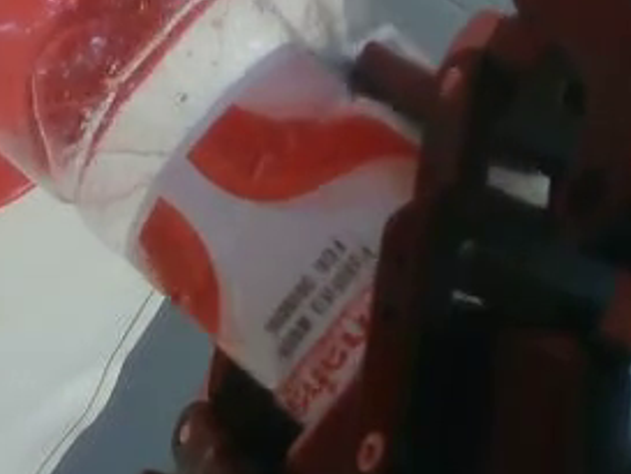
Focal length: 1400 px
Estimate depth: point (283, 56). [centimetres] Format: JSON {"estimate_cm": 22.0}
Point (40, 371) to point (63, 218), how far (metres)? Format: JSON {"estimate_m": 0.126}
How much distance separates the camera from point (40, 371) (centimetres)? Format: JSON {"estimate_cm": 63.1}
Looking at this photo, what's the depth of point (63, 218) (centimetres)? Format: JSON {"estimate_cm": 53.0}
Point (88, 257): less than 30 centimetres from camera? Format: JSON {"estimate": false}
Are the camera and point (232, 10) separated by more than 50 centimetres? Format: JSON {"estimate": false}
